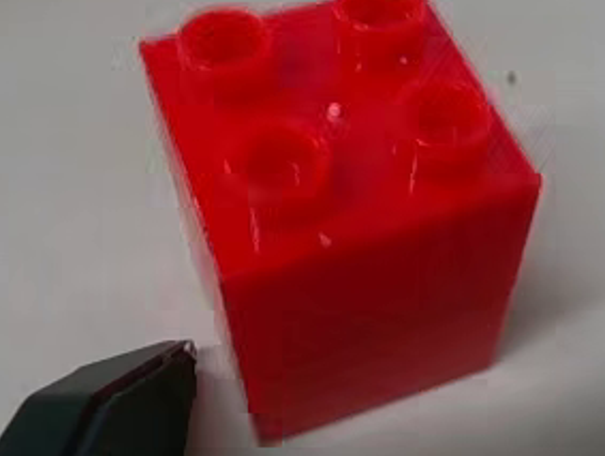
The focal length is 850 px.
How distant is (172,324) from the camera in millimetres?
104

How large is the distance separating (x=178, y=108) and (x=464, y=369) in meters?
0.04

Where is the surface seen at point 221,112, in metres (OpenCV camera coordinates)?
(-0.007, -0.010, 0.080)

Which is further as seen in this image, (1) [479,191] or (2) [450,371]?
(2) [450,371]

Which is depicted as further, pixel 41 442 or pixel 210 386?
pixel 210 386

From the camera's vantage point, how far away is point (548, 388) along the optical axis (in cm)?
9.6

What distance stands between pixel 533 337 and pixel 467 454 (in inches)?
0.65

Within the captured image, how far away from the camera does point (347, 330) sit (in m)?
0.08

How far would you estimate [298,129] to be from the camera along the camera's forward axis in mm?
74

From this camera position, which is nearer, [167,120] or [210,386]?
[167,120]

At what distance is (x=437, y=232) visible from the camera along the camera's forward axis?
7.5 cm

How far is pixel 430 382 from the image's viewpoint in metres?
0.10

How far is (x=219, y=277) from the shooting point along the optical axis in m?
0.07

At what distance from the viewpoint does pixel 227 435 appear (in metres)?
0.10

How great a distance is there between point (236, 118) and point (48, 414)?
0.03m

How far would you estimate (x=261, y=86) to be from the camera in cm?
8.0

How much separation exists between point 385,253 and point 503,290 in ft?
0.05

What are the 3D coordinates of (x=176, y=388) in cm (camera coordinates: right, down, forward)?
(-1.3, 1.7, 9.1)

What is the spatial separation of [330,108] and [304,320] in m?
0.02

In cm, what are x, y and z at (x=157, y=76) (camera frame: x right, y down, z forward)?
(-1.3, -1.4, 8.4)
